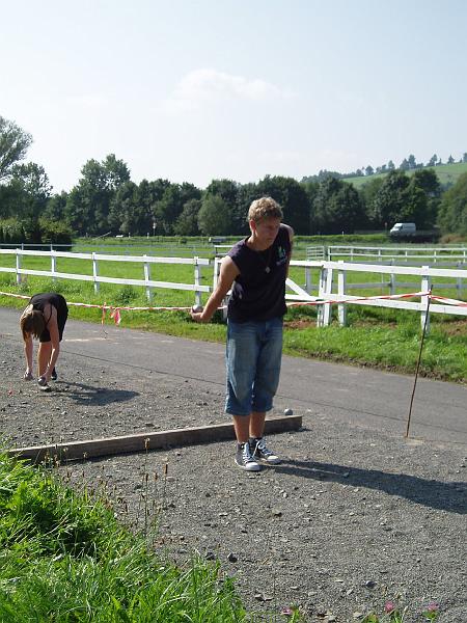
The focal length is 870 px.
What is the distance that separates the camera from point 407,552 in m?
4.78

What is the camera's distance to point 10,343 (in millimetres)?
13492

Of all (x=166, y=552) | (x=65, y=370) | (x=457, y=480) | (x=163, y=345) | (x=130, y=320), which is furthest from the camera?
(x=130, y=320)

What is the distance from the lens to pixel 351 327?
14.3 meters

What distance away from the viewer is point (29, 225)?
64.1 meters

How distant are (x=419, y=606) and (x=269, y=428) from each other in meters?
3.50

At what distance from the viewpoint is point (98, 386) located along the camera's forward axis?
9727mm

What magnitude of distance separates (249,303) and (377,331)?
7465mm

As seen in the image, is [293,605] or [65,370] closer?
[293,605]

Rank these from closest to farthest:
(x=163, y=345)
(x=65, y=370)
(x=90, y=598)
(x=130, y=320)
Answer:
(x=90, y=598)
(x=65, y=370)
(x=163, y=345)
(x=130, y=320)

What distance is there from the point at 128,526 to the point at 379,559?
1384mm

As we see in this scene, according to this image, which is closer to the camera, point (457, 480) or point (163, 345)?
point (457, 480)

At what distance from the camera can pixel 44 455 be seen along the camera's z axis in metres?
6.20

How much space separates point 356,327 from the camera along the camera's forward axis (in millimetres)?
14422

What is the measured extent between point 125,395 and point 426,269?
650 centimetres

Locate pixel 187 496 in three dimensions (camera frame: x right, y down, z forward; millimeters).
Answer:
(-300, 1203, 5648)

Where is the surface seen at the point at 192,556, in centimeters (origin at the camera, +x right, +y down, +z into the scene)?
(-21, 126, 448)

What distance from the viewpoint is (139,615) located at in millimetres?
3416

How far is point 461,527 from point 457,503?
0.49m

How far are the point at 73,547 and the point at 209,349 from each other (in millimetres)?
8739

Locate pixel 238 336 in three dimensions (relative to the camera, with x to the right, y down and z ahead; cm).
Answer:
(3, 19, 636)

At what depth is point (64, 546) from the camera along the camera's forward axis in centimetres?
439

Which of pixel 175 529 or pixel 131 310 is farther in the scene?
pixel 131 310
